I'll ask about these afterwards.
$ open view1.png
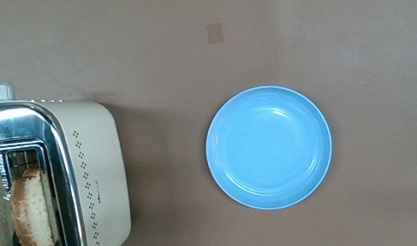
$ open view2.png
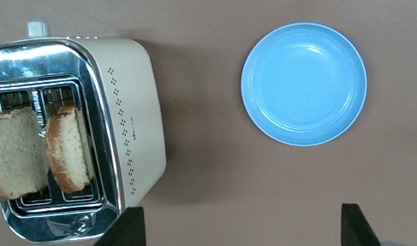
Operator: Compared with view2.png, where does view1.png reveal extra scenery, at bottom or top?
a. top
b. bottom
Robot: a.
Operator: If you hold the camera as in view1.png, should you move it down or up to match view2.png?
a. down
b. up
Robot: a.
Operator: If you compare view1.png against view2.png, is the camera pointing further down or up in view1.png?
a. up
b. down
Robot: a.
